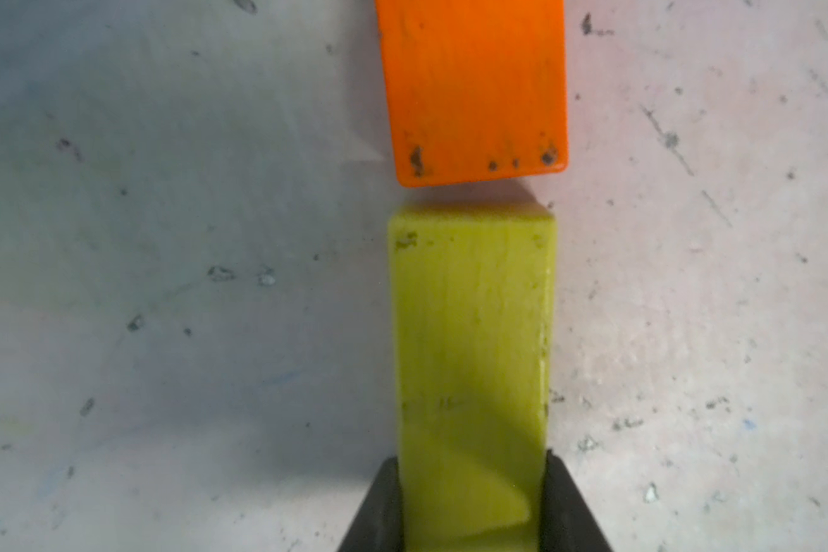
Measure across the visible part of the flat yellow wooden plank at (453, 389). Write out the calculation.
Physical size ≈ 2.7 cm
Edges: (396, 389), (548, 389)
Size in the image = 548 - 396 = 152 px
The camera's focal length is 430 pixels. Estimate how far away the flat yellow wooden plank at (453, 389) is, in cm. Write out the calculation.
Distance from the camera = focal length · physical size / size in the image = 430 · 2.7 / 152 = 7.6 cm
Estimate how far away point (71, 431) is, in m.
0.092
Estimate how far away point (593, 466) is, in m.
0.099
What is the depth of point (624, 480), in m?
0.100
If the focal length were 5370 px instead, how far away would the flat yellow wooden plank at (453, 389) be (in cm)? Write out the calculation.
Distance from the camera = focal length · physical size / size in the image = 5370 · 2.7 / 152 = 95.4 cm
